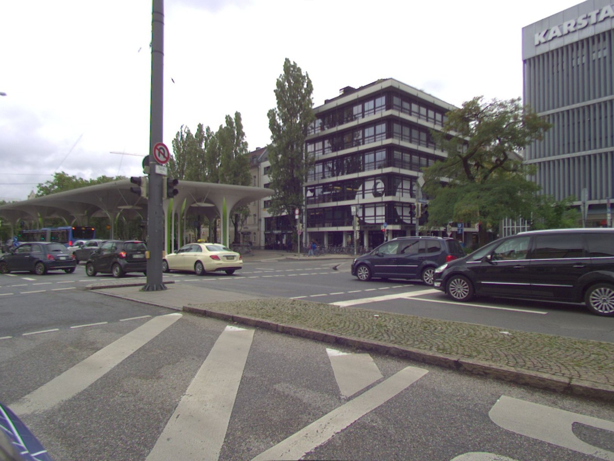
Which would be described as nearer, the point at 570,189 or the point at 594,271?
the point at 594,271

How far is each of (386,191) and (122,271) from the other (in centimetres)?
3909

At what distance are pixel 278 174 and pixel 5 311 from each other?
47.5m

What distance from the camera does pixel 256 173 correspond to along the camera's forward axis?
247 ft

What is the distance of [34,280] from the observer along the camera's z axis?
15.3 meters

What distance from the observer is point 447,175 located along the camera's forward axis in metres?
23.0

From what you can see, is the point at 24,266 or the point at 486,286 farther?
the point at 24,266

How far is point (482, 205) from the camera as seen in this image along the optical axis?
18103 millimetres

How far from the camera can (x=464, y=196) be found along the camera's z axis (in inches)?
787

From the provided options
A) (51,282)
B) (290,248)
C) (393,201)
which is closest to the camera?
(51,282)

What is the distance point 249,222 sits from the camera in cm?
7690

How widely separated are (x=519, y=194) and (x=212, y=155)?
66.5 m

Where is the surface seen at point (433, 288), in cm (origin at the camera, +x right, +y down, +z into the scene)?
(410, 182, 1238)

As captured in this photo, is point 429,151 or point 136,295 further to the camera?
point 429,151

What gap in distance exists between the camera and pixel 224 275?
59.6ft

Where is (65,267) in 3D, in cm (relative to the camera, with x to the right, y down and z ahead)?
(-1122, 166, 1792)

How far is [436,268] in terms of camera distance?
12.6m

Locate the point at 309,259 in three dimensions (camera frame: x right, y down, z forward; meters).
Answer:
(0.21, 2.64, 36.46)

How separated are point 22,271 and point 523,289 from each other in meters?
20.2

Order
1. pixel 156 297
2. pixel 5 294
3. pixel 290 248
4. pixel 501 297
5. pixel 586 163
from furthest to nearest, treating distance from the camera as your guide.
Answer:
1. pixel 290 248
2. pixel 586 163
3. pixel 5 294
4. pixel 156 297
5. pixel 501 297

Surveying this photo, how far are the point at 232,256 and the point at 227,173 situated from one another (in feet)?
213

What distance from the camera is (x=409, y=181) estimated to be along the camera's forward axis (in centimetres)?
5240

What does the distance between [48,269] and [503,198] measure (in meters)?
21.5
